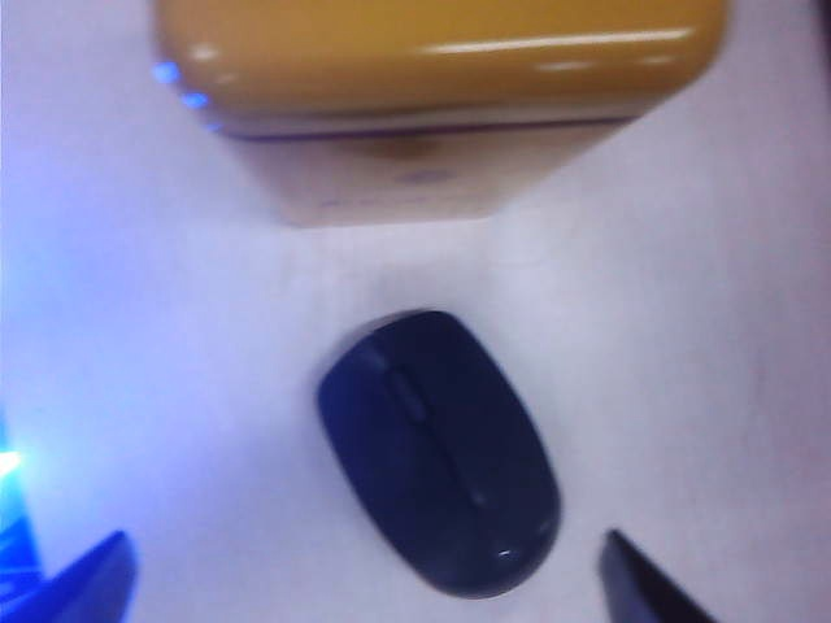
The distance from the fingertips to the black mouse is 9.2 cm.
